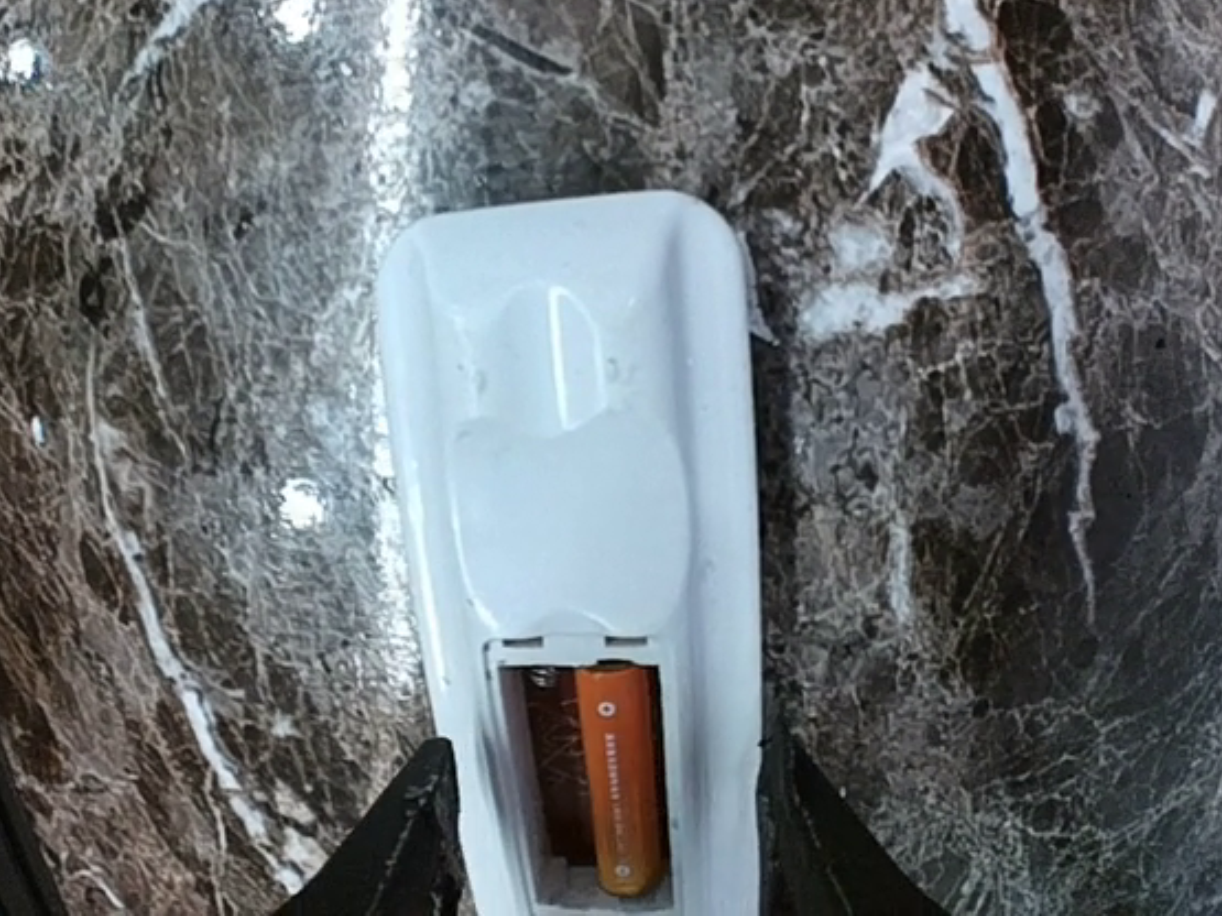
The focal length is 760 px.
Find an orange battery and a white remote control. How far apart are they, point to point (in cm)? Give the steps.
Orange battery: pixel (619, 773), depth ≈ 9.5 cm
White remote control: pixel (571, 520), depth ≈ 8.9 cm
Difference across the image ≈ 3.8 cm
Depth difference = 9.5 - 8.9 = 0.6 cm
Straight-line distance = √(difference across the image² + depth difference²) = √(3.8² + 0.6²) = 3.8 cm
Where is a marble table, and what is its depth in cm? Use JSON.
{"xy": [1108, 520], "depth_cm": 10.3}
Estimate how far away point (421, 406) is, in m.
0.09
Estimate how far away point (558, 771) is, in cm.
10.4
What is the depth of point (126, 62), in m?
0.11
